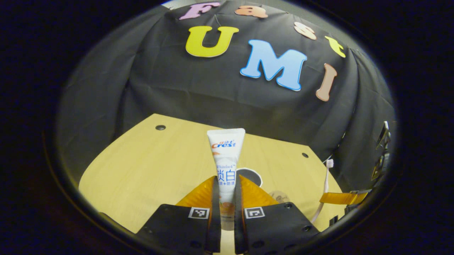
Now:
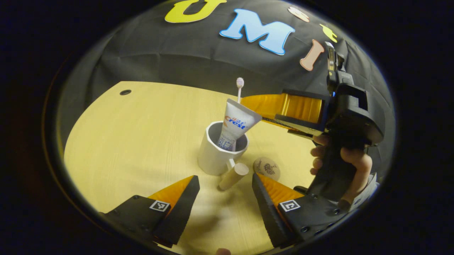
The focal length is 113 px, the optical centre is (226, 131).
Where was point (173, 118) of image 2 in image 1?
[205, 157]
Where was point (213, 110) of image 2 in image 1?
hidden
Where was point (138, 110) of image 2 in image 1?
[173, 146]
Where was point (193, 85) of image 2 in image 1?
[220, 125]
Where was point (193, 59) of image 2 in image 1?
[220, 101]
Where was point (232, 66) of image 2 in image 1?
[254, 108]
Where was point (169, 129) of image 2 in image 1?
[201, 166]
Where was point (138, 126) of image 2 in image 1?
[174, 161]
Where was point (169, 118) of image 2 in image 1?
[201, 156]
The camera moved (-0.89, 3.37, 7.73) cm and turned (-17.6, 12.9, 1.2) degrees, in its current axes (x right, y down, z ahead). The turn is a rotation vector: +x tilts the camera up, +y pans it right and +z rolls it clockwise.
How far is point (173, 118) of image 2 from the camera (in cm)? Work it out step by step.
Same point in image 1: (205, 157)
Lens distortion: small
Corrected for the turn = (205, 157) rotated by (17.6, -12.9, -1.2) degrees = (178, 123)
Disparity in x = 178 - 173 = 5 px, too small to triangulate
Depth by eye ~ 33.9 cm
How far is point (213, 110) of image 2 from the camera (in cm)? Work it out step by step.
Same point in image 1: hidden, so can't triangulate
Depth by eye ~ 45.1 cm
